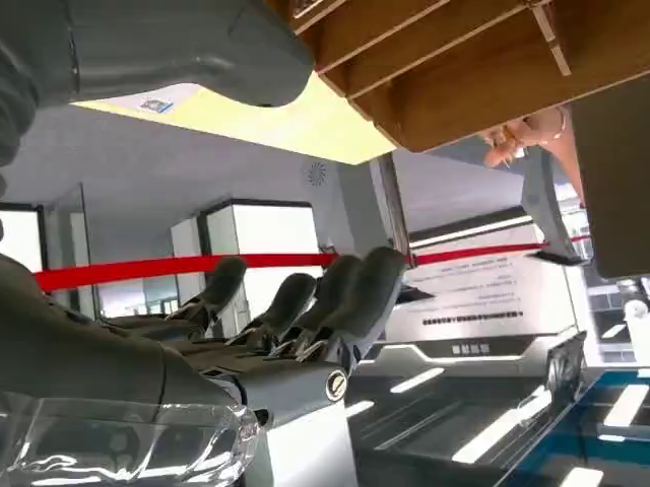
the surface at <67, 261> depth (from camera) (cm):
309
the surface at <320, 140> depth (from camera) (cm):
62
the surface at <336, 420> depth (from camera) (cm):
404
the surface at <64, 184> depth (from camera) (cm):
272
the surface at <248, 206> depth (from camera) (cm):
378
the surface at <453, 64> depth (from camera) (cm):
27
